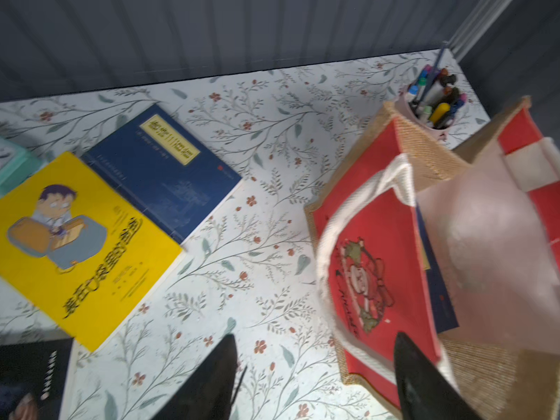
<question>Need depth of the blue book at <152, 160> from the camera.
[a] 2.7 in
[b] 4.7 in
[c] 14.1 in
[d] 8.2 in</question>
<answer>[c] 14.1 in</answer>
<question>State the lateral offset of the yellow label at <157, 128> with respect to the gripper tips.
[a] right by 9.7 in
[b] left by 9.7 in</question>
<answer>[b] left by 9.7 in</answer>
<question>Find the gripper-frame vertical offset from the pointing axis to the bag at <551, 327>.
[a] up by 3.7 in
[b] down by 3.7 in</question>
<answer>[b] down by 3.7 in</answer>
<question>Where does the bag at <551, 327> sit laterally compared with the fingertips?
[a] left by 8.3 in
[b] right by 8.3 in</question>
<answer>[b] right by 8.3 in</answer>
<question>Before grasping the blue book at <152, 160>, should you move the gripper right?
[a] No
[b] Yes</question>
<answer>[a] No</answer>
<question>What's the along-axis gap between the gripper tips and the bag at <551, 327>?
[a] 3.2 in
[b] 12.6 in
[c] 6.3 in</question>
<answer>[a] 3.2 in</answer>
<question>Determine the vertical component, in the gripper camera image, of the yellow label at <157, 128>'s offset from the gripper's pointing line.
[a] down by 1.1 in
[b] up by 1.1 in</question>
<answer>[b] up by 1.1 in</answer>
